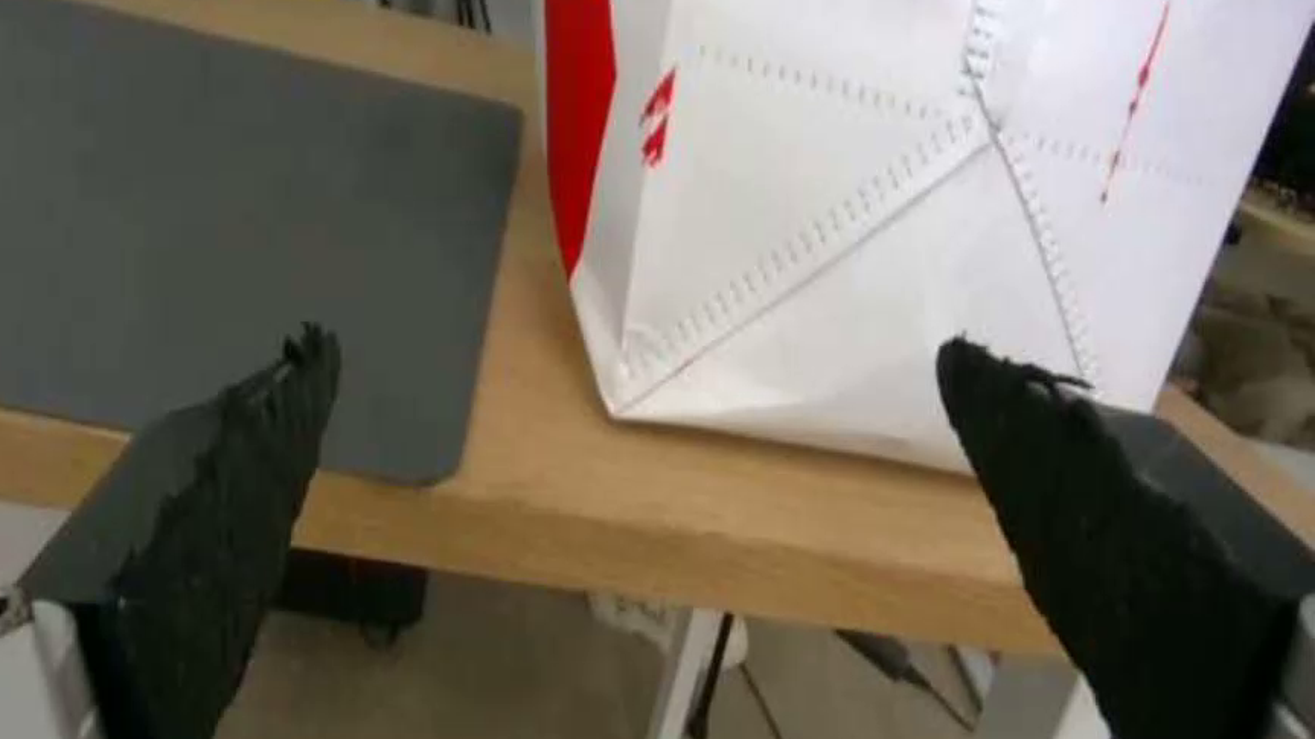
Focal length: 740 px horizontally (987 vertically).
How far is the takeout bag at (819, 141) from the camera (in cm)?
23.9
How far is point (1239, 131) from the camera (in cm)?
22.6
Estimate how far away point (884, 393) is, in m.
0.238
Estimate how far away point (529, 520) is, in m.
0.212
